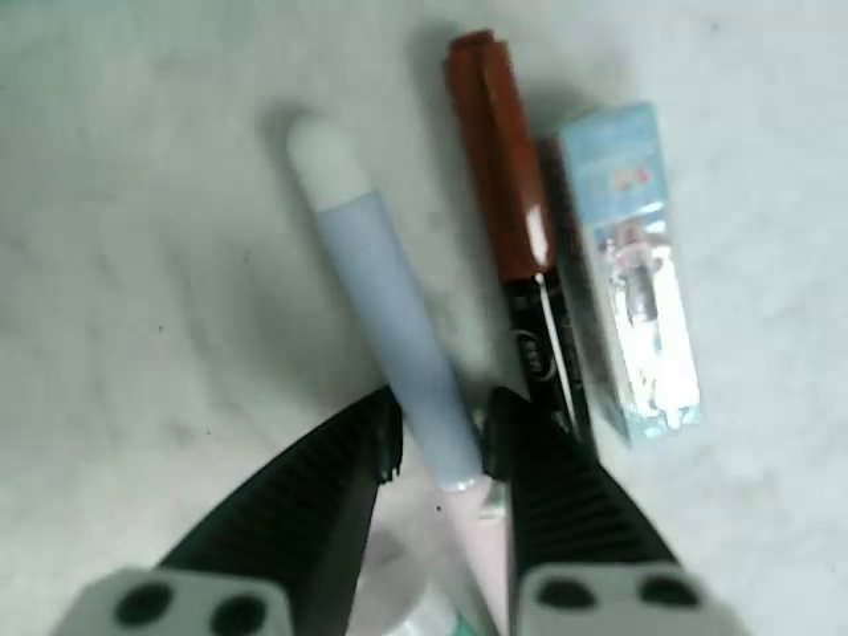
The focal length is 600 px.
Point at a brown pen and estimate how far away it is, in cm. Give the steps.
Pixel: (478, 69)
Edge pixels: (494, 252), (553, 237)
Size in pixels = √((553 − 494)² + (252 − 237)²) = 61 px
Actual size ≈ 1.2 cm
Distance = focal length × actual size / size in pixels = 600 × 1.2 / 61 = 11.8 cm
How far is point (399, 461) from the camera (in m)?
0.134
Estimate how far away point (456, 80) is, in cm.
11.1
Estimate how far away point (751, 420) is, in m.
0.142
